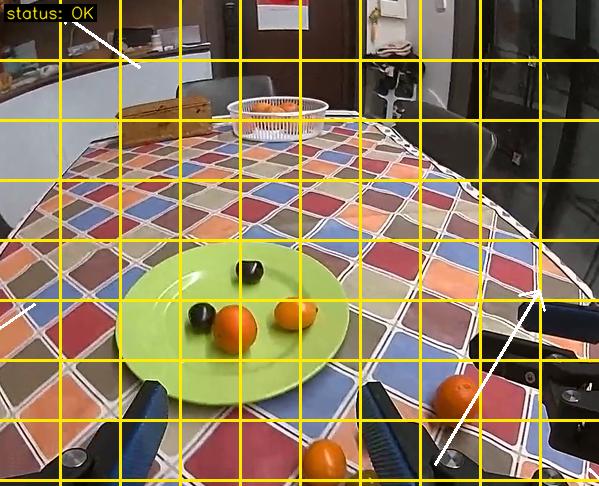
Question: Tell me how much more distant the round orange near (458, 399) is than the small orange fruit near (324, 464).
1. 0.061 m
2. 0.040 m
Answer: 2. 0.040 m

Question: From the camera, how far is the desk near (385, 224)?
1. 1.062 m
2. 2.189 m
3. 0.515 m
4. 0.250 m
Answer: 3. 0.515 m

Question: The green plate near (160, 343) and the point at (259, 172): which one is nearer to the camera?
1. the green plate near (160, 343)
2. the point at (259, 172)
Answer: 1. the green plate near (160, 343)

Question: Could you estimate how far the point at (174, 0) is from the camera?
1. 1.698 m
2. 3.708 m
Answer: 1. 1.698 m

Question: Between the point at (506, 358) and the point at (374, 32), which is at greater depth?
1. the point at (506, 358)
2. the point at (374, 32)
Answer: 2. the point at (374, 32)

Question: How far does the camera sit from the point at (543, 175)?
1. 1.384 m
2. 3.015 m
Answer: 1. 1.384 m

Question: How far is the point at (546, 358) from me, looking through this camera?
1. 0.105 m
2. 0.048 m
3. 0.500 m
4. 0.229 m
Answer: 1. 0.105 m

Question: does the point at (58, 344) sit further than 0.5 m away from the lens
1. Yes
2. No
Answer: 2. No

